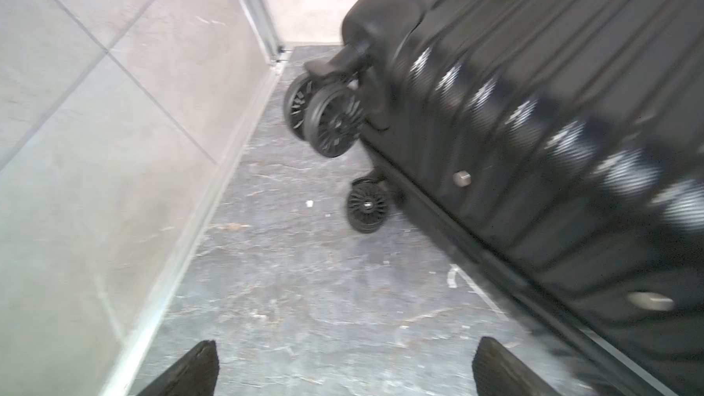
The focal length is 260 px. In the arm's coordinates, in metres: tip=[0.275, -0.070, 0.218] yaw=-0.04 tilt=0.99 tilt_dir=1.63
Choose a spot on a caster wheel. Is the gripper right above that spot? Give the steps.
Caster wheel: at (368, 198)
Where the gripper would land: (375, 366)
Offset right in the image ≈ 0.003 m
Offset up in the image ≈ 0.161 m
Image right, in the arm's axes = (cos(yaw), sin(yaw)) = (cos(-0.04), sin(-0.04)) = (0.999, -0.040)
Image up, in the arm's axes = (-sin(yaw), cos(yaw)) = (0.040, 0.999)
Move = offset right × image right + offset up × image up = 0.003 × (0.999, -0.040) + 0.161 × (0.040, 0.999) = (0.009, 0.161) m
New position = tip + move = (0.275, -0.070) + (0.009, 0.161) = (0.284, 0.091) m
Distance to move = √(0.009² + 0.161²) = 0.161 m
Lined up (within 0.02 m)? 0.161 ≥ 0.02, so no
